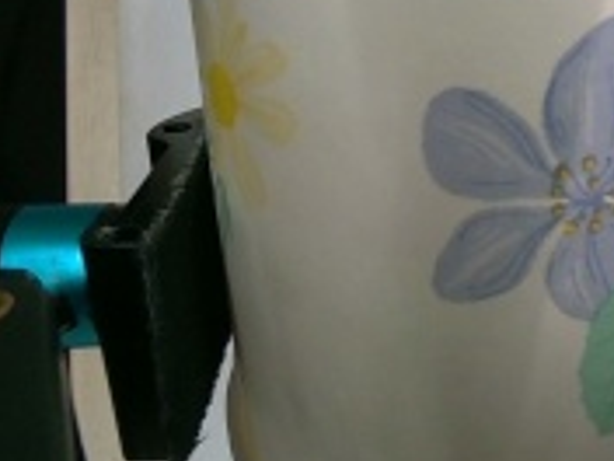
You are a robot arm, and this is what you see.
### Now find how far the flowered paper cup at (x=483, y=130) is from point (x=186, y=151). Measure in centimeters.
About 4.4 cm.

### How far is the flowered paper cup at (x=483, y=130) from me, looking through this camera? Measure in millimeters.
Maybe 63 mm.

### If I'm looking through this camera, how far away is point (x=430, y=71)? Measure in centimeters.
Approximately 6.2 cm.

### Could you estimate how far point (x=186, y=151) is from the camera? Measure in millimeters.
The depth is 96 mm.

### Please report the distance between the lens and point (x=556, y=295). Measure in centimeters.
It's about 6.9 cm away.

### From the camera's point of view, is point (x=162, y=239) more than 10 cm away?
no

